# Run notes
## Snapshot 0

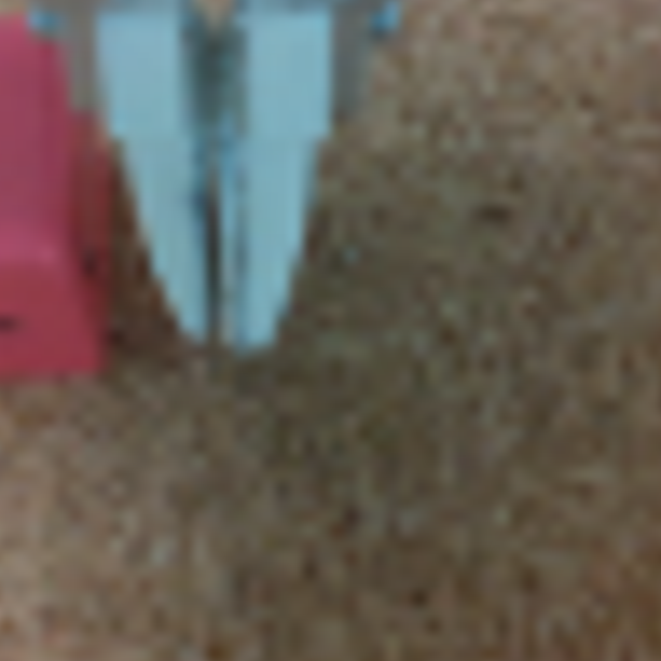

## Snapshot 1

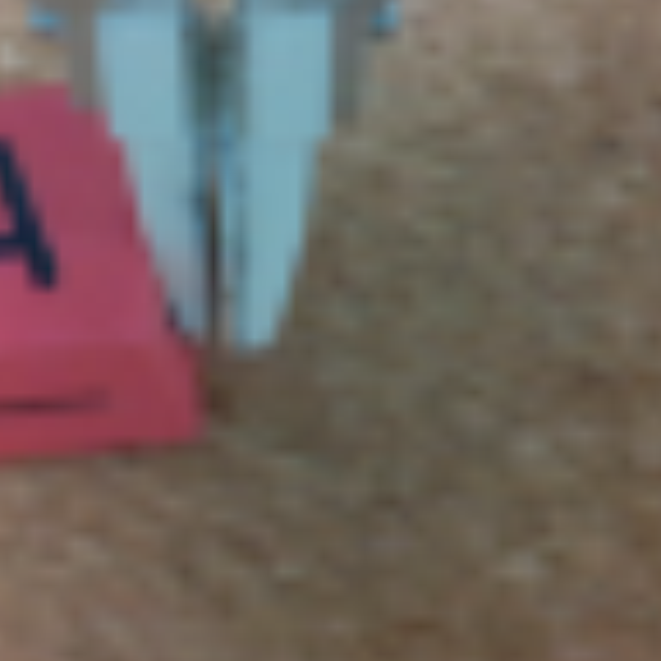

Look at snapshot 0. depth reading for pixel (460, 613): 178 mm
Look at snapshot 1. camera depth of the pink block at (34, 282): 233 mm
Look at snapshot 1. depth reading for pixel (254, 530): 187 mm
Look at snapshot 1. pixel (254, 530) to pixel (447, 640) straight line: 28 mm
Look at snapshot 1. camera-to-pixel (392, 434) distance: 192 mm
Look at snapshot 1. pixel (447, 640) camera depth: 181 mm
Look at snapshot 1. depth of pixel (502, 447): 191 mm
